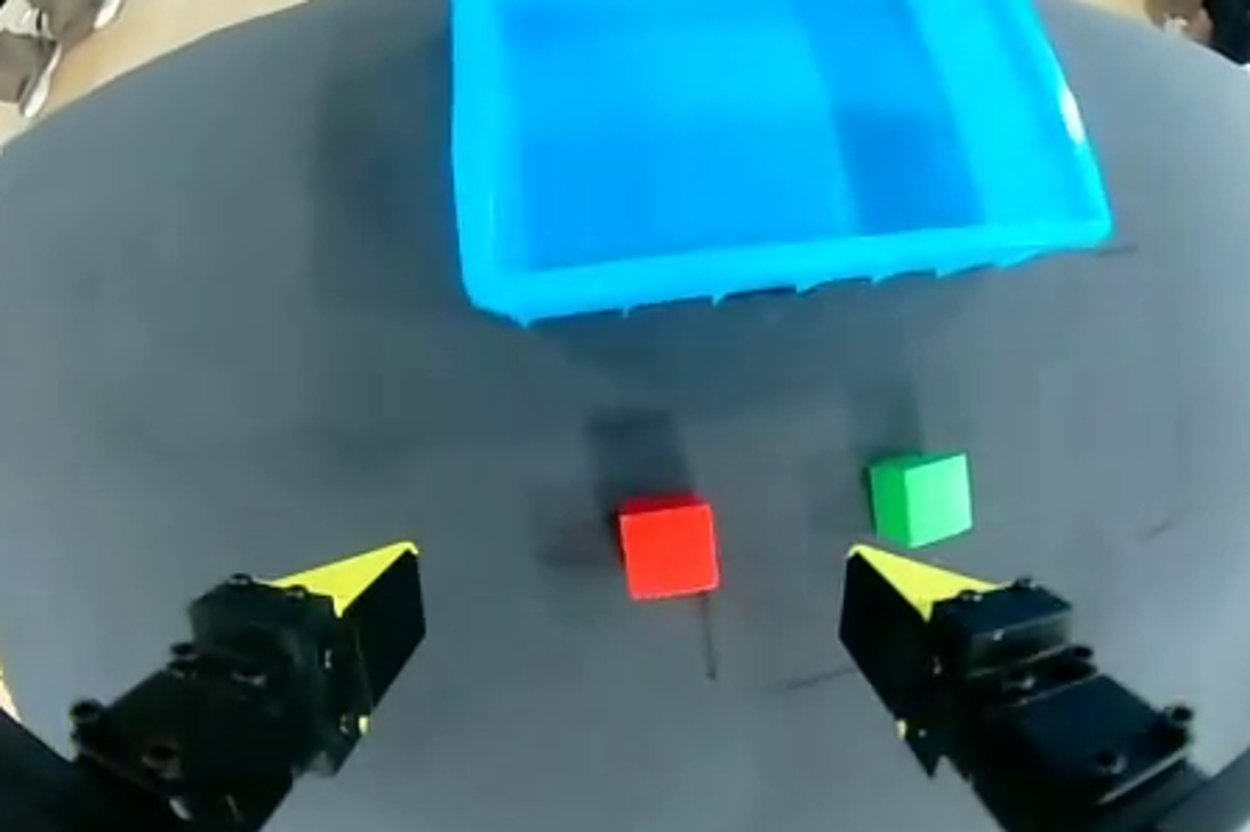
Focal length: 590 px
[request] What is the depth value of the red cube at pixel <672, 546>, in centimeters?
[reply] The camera is 18.1 centimeters from the red cube at pixel <672, 546>.
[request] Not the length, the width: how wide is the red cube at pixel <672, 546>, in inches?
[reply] Approximately 1.2 inches.
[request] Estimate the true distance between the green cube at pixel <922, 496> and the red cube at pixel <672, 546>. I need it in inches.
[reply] Somewhere around 3.6 inches.
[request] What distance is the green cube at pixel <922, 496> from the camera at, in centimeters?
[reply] That's 18.7 centimeters.
